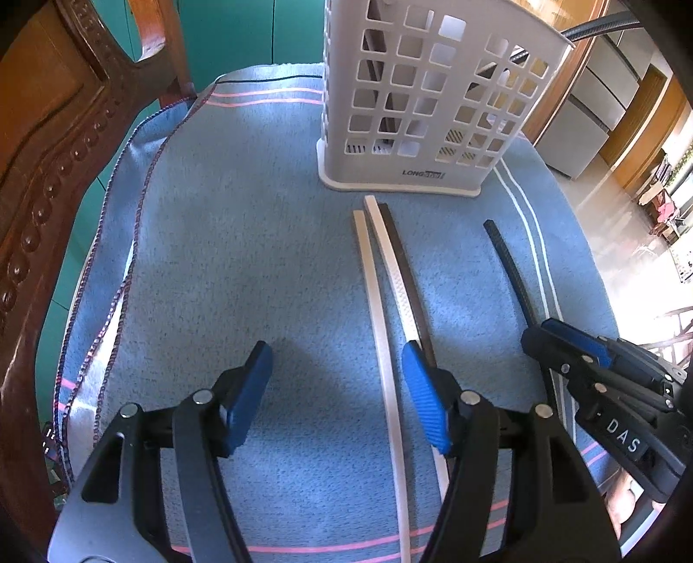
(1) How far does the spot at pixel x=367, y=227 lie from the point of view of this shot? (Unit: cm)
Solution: 16.2 cm.
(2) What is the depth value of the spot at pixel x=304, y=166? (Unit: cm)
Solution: 17.7 cm.
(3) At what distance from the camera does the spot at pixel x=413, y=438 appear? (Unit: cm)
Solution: 11.0 cm.
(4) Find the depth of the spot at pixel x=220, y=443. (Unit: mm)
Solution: 60 mm.
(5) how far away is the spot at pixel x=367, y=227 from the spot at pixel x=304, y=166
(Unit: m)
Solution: 0.066 m.
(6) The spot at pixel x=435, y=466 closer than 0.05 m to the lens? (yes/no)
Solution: No.
